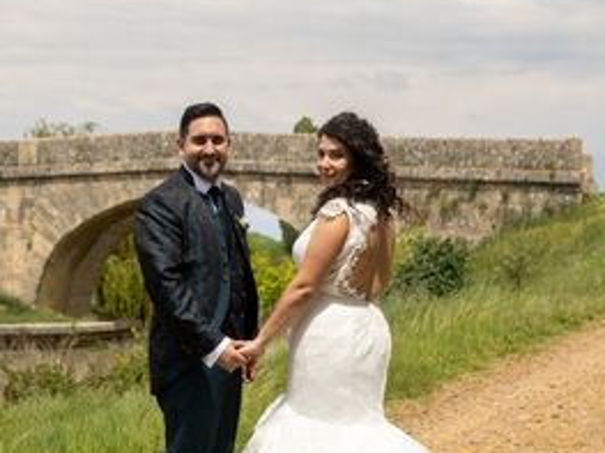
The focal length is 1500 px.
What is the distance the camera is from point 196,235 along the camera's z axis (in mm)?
5614

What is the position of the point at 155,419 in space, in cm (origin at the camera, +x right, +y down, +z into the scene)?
(-89, 117, 896)

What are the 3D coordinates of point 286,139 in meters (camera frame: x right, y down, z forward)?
(-0.34, -1.78, 30.75)

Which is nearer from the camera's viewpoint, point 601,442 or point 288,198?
point 601,442

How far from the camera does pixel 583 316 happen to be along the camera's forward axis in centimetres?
1520

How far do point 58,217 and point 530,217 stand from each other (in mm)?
11523

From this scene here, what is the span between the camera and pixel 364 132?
18.7 feet

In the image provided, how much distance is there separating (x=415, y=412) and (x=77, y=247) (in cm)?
2611

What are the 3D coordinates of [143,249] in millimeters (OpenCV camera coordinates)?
(-594, 86, 5584)

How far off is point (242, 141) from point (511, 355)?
60.9ft

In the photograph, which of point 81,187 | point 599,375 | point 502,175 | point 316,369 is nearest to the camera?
point 316,369

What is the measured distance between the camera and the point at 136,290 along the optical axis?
121 ft

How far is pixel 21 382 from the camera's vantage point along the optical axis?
13.4 m

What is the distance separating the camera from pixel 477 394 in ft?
36.4

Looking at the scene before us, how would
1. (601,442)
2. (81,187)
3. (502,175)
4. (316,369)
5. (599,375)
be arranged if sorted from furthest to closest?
(81,187) > (502,175) > (599,375) > (601,442) > (316,369)

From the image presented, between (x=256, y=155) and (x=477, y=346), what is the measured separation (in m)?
18.2

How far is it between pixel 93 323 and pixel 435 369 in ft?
74.8

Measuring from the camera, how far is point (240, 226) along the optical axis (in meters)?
5.94

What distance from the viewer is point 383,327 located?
18.5 ft

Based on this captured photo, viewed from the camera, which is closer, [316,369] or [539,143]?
[316,369]

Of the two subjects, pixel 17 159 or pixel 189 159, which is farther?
pixel 17 159

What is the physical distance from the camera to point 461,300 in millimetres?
15357

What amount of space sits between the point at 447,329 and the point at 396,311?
6.34ft
